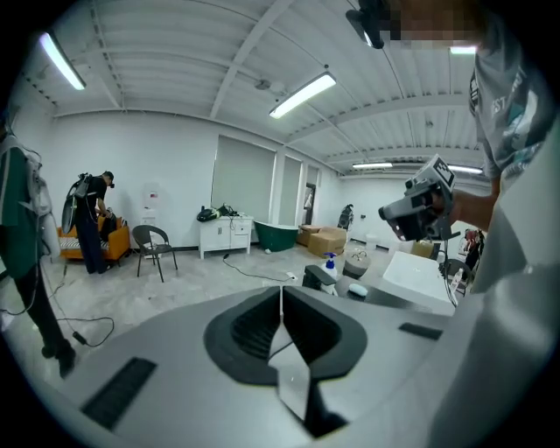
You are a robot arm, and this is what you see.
How far from the camera would you say the spot at x=244, y=223 is?
A) 245 cm
B) 2050 cm
C) 498 cm
D) 1010 cm
A

What's the depth of the spot at x=201, y=294 in this frame?
A) 265 cm
B) 127 cm
B

Identify the one closer to the camera: the spot at x=285, y=248 or the spot at x=370, y=275.
A) the spot at x=370, y=275
B) the spot at x=285, y=248
A

How do the spot at x=253, y=176 and the spot at x=204, y=171 compare, which is closer to the camera?
A) the spot at x=253, y=176
B) the spot at x=204, y=171
B

